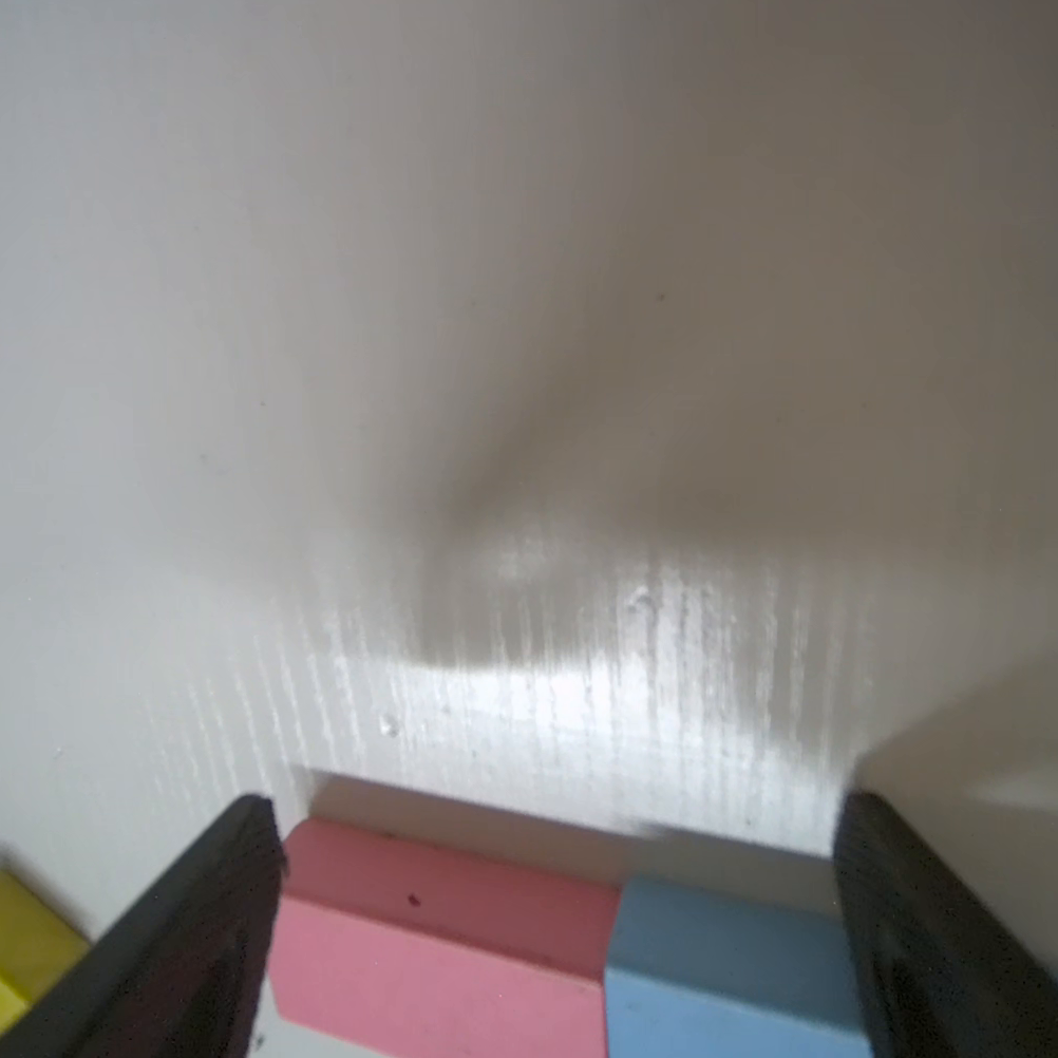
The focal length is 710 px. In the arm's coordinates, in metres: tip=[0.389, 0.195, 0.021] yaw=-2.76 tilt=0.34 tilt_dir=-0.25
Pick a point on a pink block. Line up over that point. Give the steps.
Pink block: pixel (436, 956)
Where the gripper would land: (568, 781)
Error right in the image ≈ -0.017 m
Error up in the image ≈ -0.022 m
Image right, in the arm's axes = (cos(yaw), sin(yaw)) = (cos(-2.76), sin(-2.76)) = (-0.928, -0.372)
Image up, in the arm's axes = (-sin(yaw), cos(yaw)) = (0.372, -0.928)
Move = error right × image right + error up × image up = -0.017 × (-0.928, -0.372) + (-0.022) × (0.372, -0.928) = (0.008, 0.027) m
Goal = tip + move = (0.389, 0.195) + (0.008, 0.027) = (0.397, 0.222) m
Distance to move = √(0.008² + 0.027²) = 0.028 m
Lined up before the move (within 0.02 m)? 0.028 ≥ 0.02, so no
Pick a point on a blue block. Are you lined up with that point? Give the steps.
Blue block: pixel (732, 977)
Where the gripper would land: (568, 781)
Error right in the image ≈ 0.025 m
Error up in the image ≈ -0.015 m
Image right, in the arm's axes = (cos(yaw), sin(yaw)) = (cos(-2.76), sin(-2.76)) = (-0.928, -0.372)
Image up, in the arm's axes = (-sin(yaw), cos(yaw)) = (0.372, -0.928)
Move = error right × image right + error up × image up = 0.025 × (-0.928, -0.372) + (-0.015) × (0.372, -0.928) = (-0.029, 0.005) m
Goal = tip + move = (0.389, 0.195) + (-0.029, 0.005) = (0.360, 0.200) m
Distance to move = √((-0.029)² + 0.005²) = 0.029 m
Lined up (within 0.02 m)? 0.029 ≥ 0.02, so no
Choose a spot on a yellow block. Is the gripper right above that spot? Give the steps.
Yellow block: pixel (6, 946)
Where the gripper would land: (568, 781)
Error right in the image ≈ -0.125 m
Error up in the image ≈ -0.066 m
Image right, in the arm's axes = (cos(yaw), sin(yaw)) = (cos(-2.76), sin(-2.76)) = (-0.928, -0.372)
Image up, in the arm's axes = (-sin(yaw), cos(yaw)) = (0.372, -0.928)
Move = error right × image right + error up × image up = -0.125 × (-0.928, -0.372) + (-0.066) × (0.372, -0.928) = (0.091, 0.108) m
Goal = tip + move = (0.389, 0.195) + (0.091, 0.108) = (0.480, 0.303) m
Distance to move = √(0.091² + 0.108²) = 0.141 m
Lined up (within 0.02 m)? 0.141 ≥ 0.02, so no
